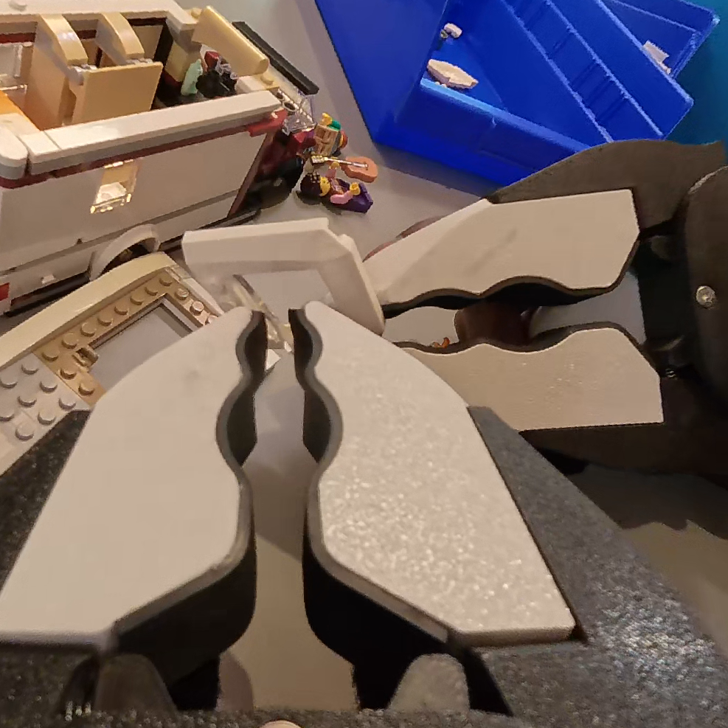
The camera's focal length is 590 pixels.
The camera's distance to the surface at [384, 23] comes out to 382 millimetres.
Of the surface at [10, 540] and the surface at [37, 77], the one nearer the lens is the surface at [10, 540].
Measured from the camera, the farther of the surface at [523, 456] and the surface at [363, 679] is the surface at [363, 679].
